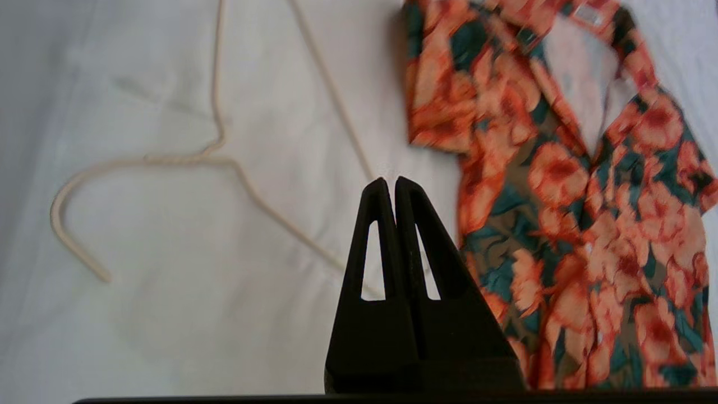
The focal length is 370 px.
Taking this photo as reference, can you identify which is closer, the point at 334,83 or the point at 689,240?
the point at 334,83

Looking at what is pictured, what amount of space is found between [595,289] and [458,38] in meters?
0.343

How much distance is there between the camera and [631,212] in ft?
1.677

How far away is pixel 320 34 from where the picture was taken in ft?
1.068

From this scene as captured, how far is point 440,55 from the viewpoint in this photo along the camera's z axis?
333 millimetres

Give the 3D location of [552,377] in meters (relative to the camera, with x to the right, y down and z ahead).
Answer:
(0.194, 0.172, 0.364)

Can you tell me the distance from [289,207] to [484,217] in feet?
0.707

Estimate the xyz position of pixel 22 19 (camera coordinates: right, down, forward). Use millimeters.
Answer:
(-202, -112, 217)

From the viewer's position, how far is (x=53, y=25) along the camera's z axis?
0.730 ft

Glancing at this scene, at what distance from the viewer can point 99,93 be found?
0.745 feet

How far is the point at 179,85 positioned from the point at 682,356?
0.678 metres

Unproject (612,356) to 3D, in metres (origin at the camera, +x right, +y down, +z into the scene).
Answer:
(0.307, 0.182, 0.438)

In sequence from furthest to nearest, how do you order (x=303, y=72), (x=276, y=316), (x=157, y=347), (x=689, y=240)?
(x=689, y=240), (x=303, y=72), (x=276, y=316), (x=157, y=347)

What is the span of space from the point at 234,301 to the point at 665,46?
83.7 cm

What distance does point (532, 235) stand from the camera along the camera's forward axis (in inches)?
15.81

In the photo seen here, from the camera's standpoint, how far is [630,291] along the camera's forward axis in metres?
0.481

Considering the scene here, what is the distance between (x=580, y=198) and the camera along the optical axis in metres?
0.462

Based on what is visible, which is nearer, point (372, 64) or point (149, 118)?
point (149, 118)

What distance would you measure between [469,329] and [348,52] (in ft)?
1.034

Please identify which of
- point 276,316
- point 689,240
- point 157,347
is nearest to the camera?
point 157,347

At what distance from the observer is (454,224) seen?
36.3cm

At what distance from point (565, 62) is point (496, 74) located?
142mm

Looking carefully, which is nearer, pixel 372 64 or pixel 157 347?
pixel 157 347
